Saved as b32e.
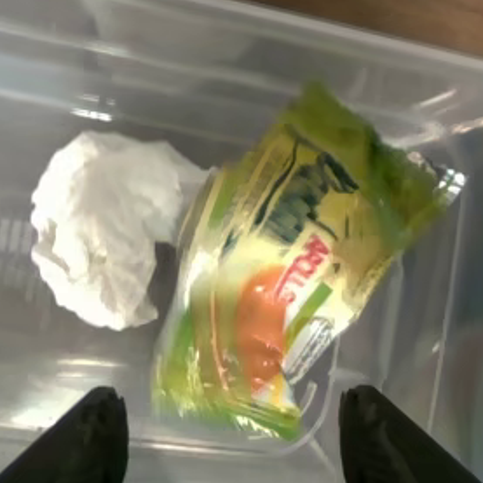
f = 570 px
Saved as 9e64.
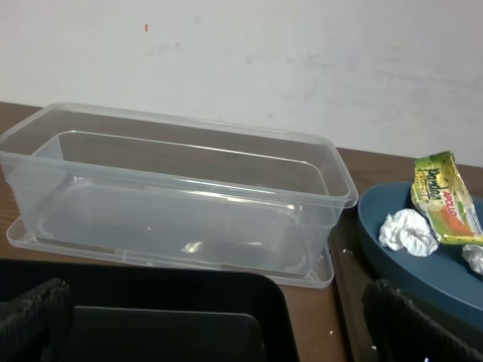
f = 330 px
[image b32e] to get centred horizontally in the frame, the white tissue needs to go right.
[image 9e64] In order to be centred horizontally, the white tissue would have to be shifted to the left.
